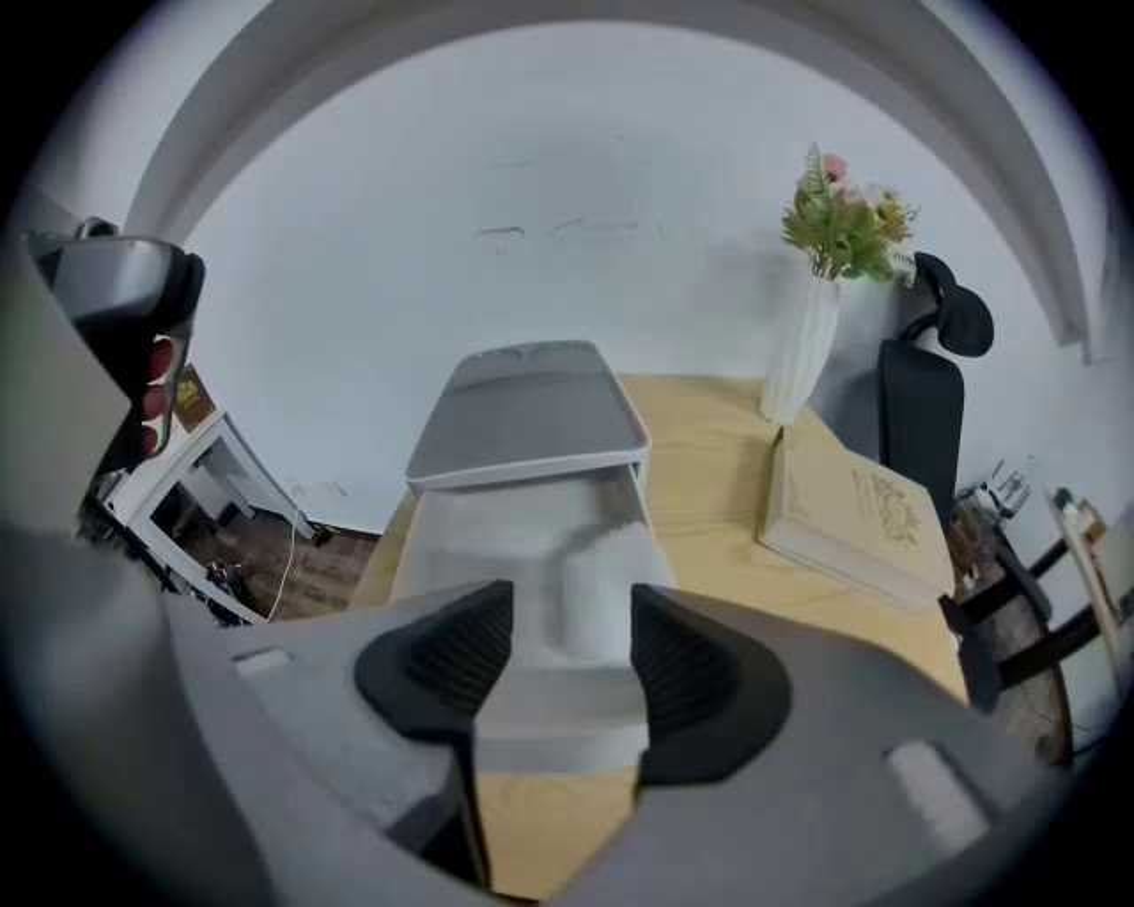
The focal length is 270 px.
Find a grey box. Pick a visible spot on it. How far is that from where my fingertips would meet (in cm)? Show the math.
Where the fingertips would meet: pixel (551, 577), depth ≈ 10.7 cm
Grey box: pixel (525, 415), depth ≈ 25.0 cm
Ahead = object depth − fingertip depth = 25.0 − 10.7 = 14.3 cm
Right of the fingertips ≈ -3.3 cm
Down from the fingertips ≈ -8.7 cm
Total distance = √(ahead² + right² + down²) = √(14.3² + (-3.3)² + (-8.7)²) = 17.1 cm
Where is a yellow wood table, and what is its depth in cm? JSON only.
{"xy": [709, 463], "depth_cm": 30.7}
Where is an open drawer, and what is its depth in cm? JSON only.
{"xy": [454, 534], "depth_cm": 24.0}
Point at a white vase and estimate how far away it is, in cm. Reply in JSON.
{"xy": [801, 344], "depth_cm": 27.6}
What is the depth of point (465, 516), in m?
0.254
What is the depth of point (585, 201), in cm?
30.8
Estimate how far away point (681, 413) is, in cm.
38.6
